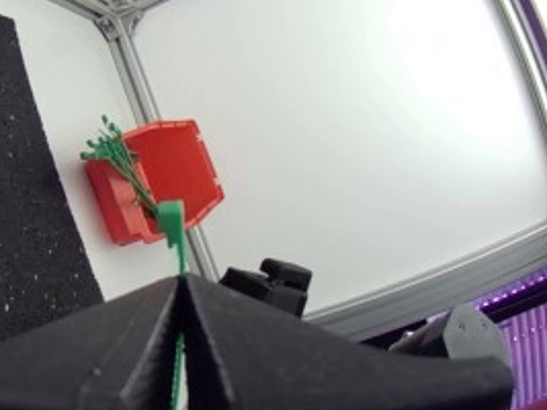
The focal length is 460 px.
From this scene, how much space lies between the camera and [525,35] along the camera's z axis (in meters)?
0.771

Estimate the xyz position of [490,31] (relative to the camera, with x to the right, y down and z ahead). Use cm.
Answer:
(44.2, -32.2, 80.1)

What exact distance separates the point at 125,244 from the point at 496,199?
2.259 feet

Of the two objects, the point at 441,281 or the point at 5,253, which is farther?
the point at 441,281

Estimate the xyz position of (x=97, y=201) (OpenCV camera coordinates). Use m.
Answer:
(-0.238, -0.002, 0.600)

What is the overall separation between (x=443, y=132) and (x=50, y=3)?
0.735m

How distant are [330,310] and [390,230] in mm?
187

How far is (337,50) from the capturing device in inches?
32.88

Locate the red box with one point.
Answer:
(154, 185)

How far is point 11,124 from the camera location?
0.436 metres

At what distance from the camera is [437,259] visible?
873 mm

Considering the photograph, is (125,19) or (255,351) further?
(125,19)

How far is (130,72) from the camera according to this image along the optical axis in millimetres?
844

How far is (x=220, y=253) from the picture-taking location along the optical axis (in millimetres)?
911

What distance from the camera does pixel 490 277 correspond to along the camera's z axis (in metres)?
0.830

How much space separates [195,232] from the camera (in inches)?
34.54

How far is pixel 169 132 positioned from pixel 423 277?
53.7 centimetres

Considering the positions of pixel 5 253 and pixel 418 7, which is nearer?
pixel 5 253
